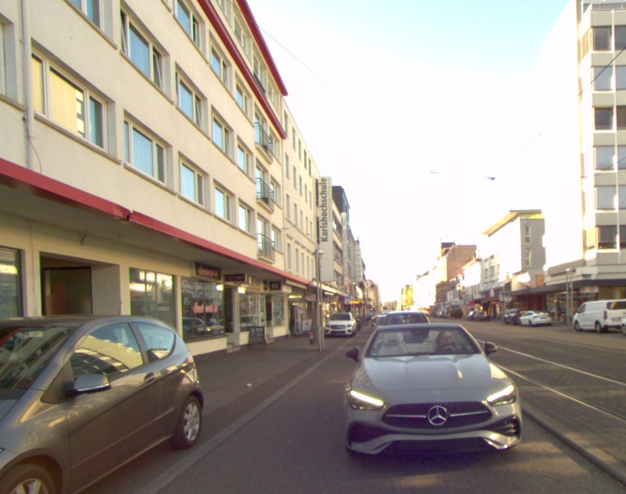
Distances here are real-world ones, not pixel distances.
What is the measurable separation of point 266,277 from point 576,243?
95.8ft

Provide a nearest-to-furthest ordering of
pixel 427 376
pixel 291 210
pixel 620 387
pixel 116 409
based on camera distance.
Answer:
1. pixel 116 409
2. pixel 427 376
3. pixel 620 387
4. pixel 291 210

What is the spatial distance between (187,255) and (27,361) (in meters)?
9.07

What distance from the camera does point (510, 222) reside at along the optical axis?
212 ft

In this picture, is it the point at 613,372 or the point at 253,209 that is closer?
the point at 613,372

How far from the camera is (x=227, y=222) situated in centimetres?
2084

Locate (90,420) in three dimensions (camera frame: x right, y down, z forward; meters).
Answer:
(-1.70, 1.38, 3.87)

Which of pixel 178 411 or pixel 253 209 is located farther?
pixel 253 209

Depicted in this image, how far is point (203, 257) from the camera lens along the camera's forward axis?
14601mm

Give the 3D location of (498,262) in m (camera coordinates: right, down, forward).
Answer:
(28.49, 2.13, 67.00)

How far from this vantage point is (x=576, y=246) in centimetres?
3727

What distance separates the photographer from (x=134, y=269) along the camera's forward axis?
42.9 ft

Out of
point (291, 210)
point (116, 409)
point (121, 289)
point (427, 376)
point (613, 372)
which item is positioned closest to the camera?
point (116, 409)

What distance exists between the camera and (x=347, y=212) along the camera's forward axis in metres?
70.8

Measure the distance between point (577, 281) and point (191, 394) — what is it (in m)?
35.2

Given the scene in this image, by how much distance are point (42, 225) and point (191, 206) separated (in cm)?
740

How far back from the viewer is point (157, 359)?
17.4ft

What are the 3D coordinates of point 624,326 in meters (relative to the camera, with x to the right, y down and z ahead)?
(16.65, 4.06, 21.83)

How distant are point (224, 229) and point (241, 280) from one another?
2190mm

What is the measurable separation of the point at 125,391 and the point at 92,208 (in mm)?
4910

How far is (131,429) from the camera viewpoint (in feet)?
14.0

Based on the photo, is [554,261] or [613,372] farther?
[554,261]

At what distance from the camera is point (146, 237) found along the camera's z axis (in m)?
10.6
